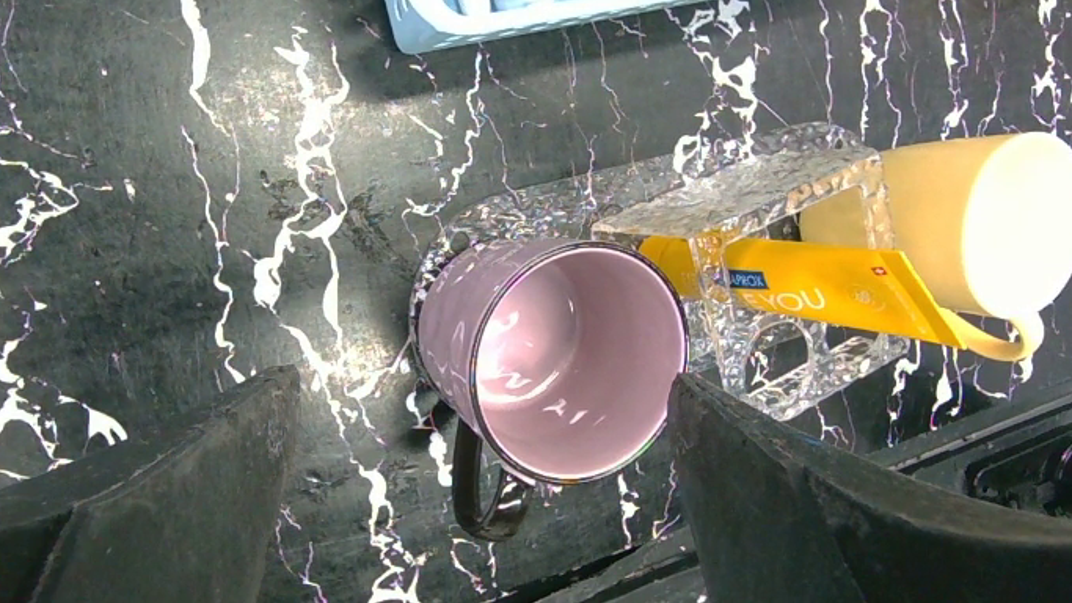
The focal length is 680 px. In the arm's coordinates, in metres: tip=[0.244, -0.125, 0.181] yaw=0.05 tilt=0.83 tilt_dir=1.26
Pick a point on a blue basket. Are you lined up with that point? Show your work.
Blue basket: pixel (432, 27)
Spot straight below the gripper: (351, 303)
Gap right in the picture ≈ 0.014 m
Gap up in the picture ≈ 0.098 m
Picture right, in the arm's axes = (cos(yaw), sin(yaw)) = (cos(0.05), sin(0.05)) = (0.999, 0.050)
Picture up, in the arm's axes = (-sin(yaw), cos(yaw)) = (-0.050, 0.999)
Move = gap right × picture right + gap up × picture up = 0.014 × (0.999, 0.050) + 0.098 × (-0.050, 0.999) = (0.009, 0.099) m
Target = tip + move = (0.244, -0.125) + (0.009, 0.099) = (0.253, -0.026) m
Length of the move = √(0.009² + 0.099²) = 0.099 m
Lined up (within 0.02 m)? 0.099 ≥ 0.02, so no
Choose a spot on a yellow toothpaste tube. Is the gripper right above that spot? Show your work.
Yellow toothpaste tube: pixel (843, 286)
Spot straight below the gripper: (351, 303)
Gap right in the picture ≈ 0.146 m
Gap up in the picture ≈ 0.015 m
Picture right, in the arm's axes = (cos(yaw), sin(yaw)) = (cos(0.05), sin(0.05)) = (0.999, 0.050)
Picture up, in the arm's axes = (-sin(yaw), cos(yaw)) = (-0.050, 0.999)
Move = gap right × picture right + gap up × picture up = 0.146 × (0.999, 0.050) + 0.015 × (-0.050, 0.999) = (0.145, 0.022) m
Target = tip + move = (0.244, -0.125) + (0.145, 0.022) = (0.389, -0.103) m
Length of the move = √(0.145² + 0.022²) = 0.147 m
Lined up (within 0.02 m)? 0.147 ≥ 0.02, so no
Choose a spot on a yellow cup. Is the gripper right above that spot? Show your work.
Yellow cup: pixel (986, 195)
Spot straight below the gripper: (351, 303)
Gap right in the picture ≈ 0.243 m
Gap up in the picture ≈ 0.048 m
Picture right, in the arm's axes = (cos(yaw), sin(yaw)) = (cos(0.05), sin(0.05)) = (0.999, 0.050)
Picture up, in the arm's axes = (-sin(yaw), cos(yaw)) = (-0.050, 0.999)
Move = gap right × picture right + gap up × picture up = 0.243 × (0.999, 0.050) + 0.048 × (-0.050, 0.999) = (0.240, 0.060) m
Target = tip + move = (0.244, -0.125) + (0.240, 0.060) = (0.484, -0.065) m
Length of the move = √(0.240² + 0.060²) = 0.247 m
Lined up (within 0.02 m)? 0.247 ≥ 0.02, so no
